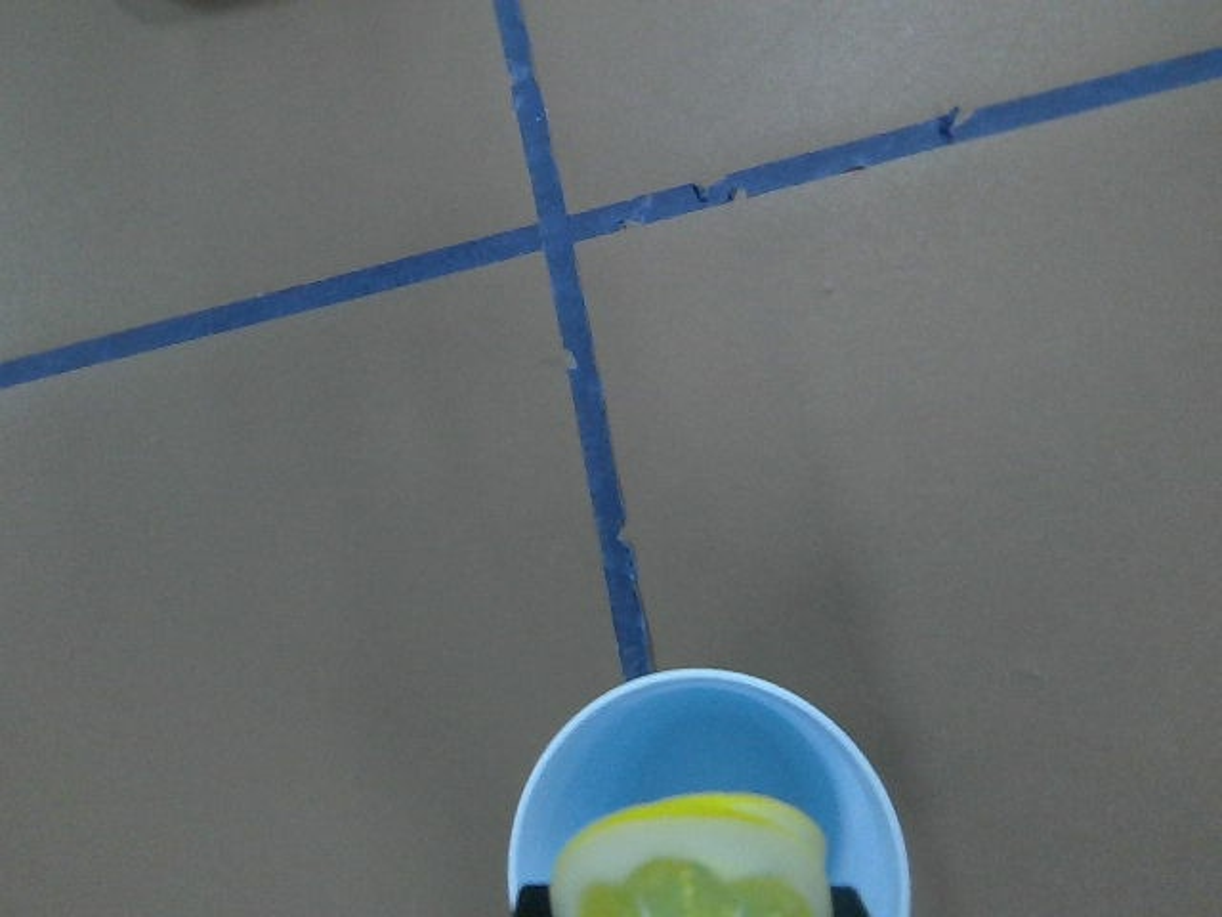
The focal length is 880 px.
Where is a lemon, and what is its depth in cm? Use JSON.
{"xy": [701, 854], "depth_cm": 13.0}
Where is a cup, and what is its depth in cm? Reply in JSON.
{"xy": [680, 730], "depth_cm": 24.3}
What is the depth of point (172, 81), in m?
0.328
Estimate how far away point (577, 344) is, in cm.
28.3
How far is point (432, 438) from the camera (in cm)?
28.5
